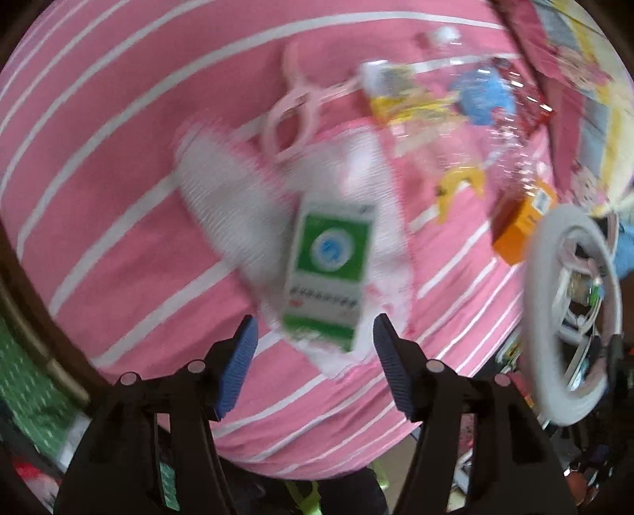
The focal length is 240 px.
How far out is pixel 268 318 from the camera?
0.181 m

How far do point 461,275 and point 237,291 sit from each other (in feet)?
0.825

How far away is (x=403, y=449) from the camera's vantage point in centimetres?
85.7

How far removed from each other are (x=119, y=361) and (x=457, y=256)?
0.363m

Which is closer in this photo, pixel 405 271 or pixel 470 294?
pixel 405 271

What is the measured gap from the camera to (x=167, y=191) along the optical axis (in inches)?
5.40

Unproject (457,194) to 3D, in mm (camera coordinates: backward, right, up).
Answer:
(-228, 155, 70)

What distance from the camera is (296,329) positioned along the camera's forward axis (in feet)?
0.567

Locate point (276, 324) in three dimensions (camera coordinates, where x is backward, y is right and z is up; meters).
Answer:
(-0.184, -0.030, -0.052)

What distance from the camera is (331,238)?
0.517 feet

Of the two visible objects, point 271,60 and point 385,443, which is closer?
point 271,60

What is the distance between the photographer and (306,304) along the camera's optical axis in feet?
0.542

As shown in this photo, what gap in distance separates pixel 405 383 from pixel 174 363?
18.3cm

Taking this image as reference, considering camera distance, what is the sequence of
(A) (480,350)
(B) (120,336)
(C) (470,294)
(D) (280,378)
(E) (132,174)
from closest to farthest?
(E) (132,174) → (B) (120,336) → (D) (280,378) → (C) (470,294) → (A) (480,350)

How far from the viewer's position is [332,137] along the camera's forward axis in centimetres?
16.9

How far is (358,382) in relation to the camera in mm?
238

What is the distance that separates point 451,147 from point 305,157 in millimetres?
165
